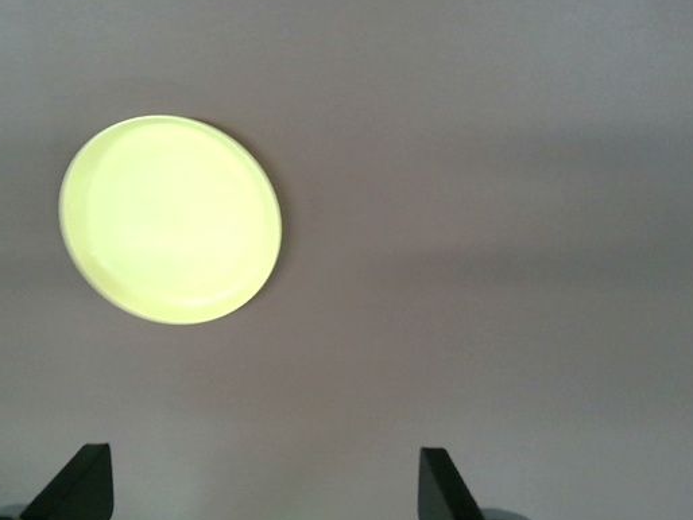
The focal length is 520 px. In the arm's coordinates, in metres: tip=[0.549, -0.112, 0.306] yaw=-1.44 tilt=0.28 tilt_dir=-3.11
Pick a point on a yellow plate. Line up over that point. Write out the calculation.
Yellow plate: pixel (171, 214)
Where the gripper would land: (298, 203)
Gap right in the picture ≈ -0.108 m
Gap up in the picture ≈ -0.009 m
Picture right, in the arm's axes = (cos(yaw), sin(yaw)) = (cos(-1.44), sin(-1.44)) = (0.130, -0.991)
Picture up, in the arm's axes = (-sin(yaw), cos(yaw)) = (0.991, 0.130)
Move = gap right × picture right + gap up × picture up = -0.108 × (0.130, -0.991) + (-0.009) × (0.991, 0.130) = (-0.023, 0.106) m
Goal = tip + move = (0.549, -0.112) + (-0.023, 0.106) = (0.526, -0.006) m
Length of the move = √((-0.023)² + 0.106²) = 0.108 m
Lined up to begin with (within 0.02 m)? 0.108 ≥ 0.02, so no
